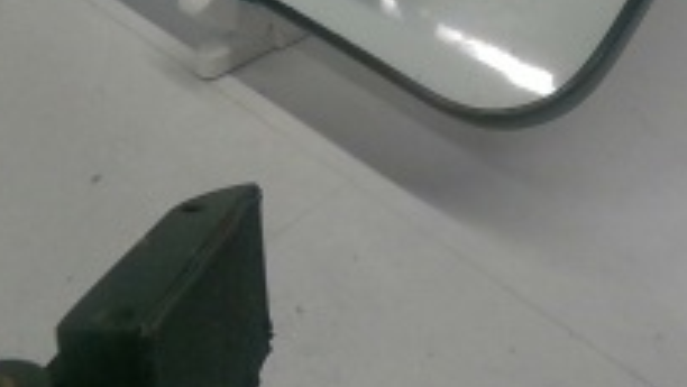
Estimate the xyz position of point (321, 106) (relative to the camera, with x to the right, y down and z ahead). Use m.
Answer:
(-0.006, -0.027, 0.232)

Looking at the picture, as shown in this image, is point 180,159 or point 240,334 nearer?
point 240,334

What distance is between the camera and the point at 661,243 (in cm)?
19.2

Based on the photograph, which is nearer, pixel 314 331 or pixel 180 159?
pixel 314 331

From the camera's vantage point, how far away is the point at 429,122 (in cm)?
22.6

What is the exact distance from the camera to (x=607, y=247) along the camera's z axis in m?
0.191

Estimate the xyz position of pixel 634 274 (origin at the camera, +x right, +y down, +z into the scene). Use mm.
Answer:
(77, 21, 185)

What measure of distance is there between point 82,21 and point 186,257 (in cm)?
20.4

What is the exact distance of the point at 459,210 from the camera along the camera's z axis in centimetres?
20.1

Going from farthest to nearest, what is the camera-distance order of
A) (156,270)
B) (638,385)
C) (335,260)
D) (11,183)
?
(11,183) → (335,260) → (638,385) → (156,270)

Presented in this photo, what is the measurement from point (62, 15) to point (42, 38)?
1.5 cm

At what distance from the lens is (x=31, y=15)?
26.5 centimetres

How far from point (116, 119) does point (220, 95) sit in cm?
3.1

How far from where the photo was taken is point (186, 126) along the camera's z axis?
0.226m

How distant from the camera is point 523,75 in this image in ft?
0.580

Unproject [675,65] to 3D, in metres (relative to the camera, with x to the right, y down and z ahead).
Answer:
(0.117, -0.045, 0.245)

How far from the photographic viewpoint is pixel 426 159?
215mm

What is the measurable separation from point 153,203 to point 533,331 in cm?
10.6

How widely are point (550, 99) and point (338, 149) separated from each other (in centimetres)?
6.9

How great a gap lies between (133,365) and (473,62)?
13.4 cm

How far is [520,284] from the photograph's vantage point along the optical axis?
0.602 feet

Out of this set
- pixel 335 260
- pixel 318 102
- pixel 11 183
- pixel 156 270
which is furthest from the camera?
pixel 318 102
